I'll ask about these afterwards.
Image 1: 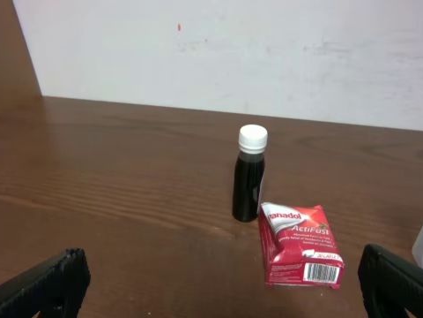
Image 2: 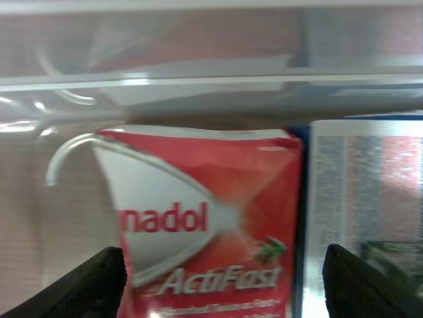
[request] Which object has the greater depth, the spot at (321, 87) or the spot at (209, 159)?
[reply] The spot at (321, 87).
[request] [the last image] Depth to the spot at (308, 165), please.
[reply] Approx. 9.9 centimetres.
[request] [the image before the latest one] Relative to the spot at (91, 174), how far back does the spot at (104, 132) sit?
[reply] Approx. 11.7 centimetres.
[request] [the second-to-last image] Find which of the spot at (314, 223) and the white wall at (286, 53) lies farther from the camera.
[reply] The white wall at (286, 53).
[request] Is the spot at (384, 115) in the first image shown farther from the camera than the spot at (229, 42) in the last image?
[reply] Yes.
